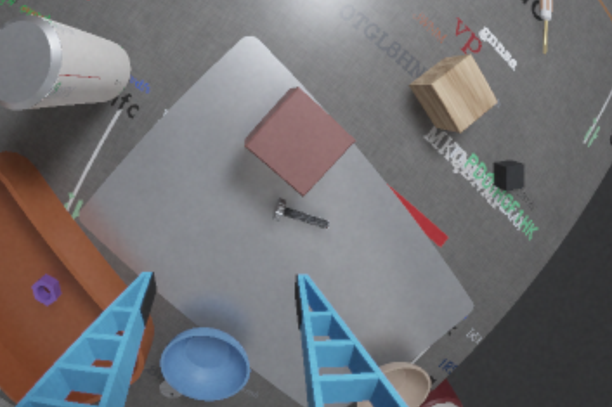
Q1. Before grasping the block at pixel (x=299, y=141), does the gripper need to go left?
Options: No | Yes
A1. No

Q2. How much more must the gripper move forward for its fingers to be level with the bowl at pixel (x=205, y=364)?
Options: 228 millimeters | 341 millimeters | 152 millimeters
A2. 152 millimeters

Q3. Ignoring left-right and up-down, how far ahead of the fingers along the gripper's pointing direction is the bolt at pixel (x=297, y=215)?
Options: 182 millimeters | 95 millimeters
A3. 182 millimeters

Q4. Should you shift left or right to be lined up with the tray at pixel (x=0, y=269)?
Options: left | right
A4. left

Q5. Is the fingertip distance to the can at pixel (x=52, y=64) shorter than 260 millimeters?
Options: Yes | No
A5. Yes

Q6. Distance the end effector must still advance to draw even with the tray at pixel (x=0, y=269)?
Options: 527 millimeters | 362 millimeters | 171 millimeters | 249 millimeters
A6. 171 millimeters

Q7. How far away along the pointing direction is the block at pixel (x=455, y=92) from the gripper fingertips?
Options: 315 millimeters | 176 millimeters | 98 millimeters
A7. 176 millimeters

Q8. Left or right: which way must the jaws travel to line up with the bolt at pixel (x=297, y=215)?
Options: right | left
A8. right

